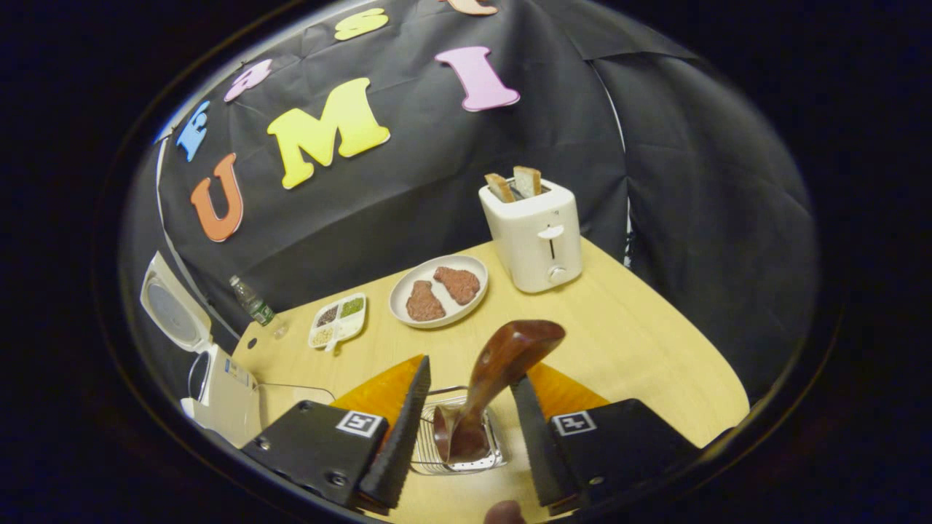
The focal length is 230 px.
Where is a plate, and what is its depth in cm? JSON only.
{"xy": [454, 260], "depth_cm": 51.7}
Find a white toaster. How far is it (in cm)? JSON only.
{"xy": [532, 223], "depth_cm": 30.4}
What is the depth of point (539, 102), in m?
0.514
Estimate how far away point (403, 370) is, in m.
0.119
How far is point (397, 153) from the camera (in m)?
0.543
